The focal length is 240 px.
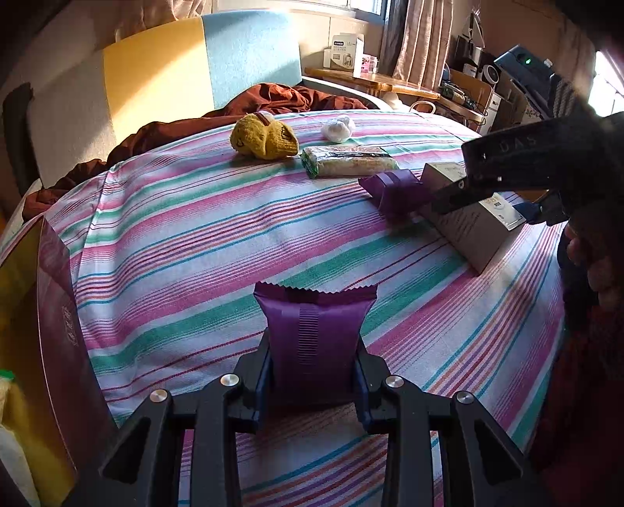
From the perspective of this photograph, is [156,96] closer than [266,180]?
No

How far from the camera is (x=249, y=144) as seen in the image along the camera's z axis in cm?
22.3

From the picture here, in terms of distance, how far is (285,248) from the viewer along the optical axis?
0.167 metres

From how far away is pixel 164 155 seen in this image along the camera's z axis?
25.1 centimetres

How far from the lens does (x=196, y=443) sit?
0.046 metres

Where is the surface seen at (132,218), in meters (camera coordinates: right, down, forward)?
(-0.176, -0.053, 0.183)

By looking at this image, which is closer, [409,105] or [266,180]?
[266,180]

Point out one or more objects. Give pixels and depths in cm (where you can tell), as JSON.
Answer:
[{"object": "open maroon box", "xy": [50, 312]}, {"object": "striped tablecloth", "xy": [202, 234], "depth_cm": 17.2}, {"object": "purple snack packet", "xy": [312, 324], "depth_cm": 8.9}]

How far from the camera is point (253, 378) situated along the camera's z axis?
0.253 ft

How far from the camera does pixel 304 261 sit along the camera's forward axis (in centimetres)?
16.1

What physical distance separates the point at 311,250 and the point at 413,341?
0.301 feet

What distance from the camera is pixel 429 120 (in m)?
0.467

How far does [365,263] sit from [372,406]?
0.110m

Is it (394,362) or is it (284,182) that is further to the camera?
(284,182)

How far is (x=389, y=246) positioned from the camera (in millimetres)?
177

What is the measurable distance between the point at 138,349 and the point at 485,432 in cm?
17.3

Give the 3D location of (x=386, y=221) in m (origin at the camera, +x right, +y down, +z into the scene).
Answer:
(0.066, -0.044, 0.196)

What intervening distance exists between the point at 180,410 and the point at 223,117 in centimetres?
44.1
